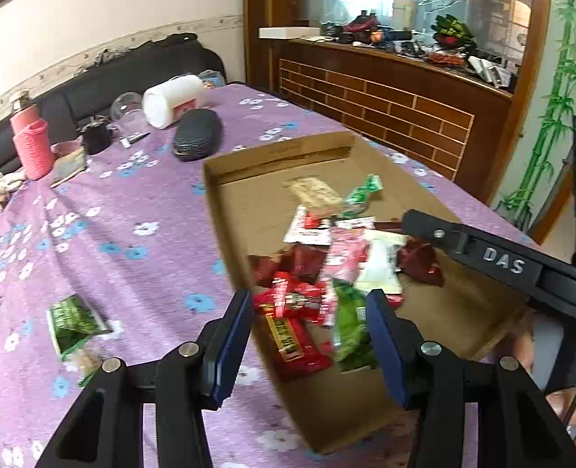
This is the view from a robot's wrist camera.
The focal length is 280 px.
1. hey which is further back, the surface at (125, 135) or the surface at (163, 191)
The surface at (125, 135)
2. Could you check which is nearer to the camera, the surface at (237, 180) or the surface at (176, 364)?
The surface at (176, 364)
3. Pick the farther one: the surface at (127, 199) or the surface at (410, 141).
The surface at (410, 141)
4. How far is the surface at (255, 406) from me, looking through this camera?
15.5 centimetres
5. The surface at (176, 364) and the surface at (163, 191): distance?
29.4 centimetres
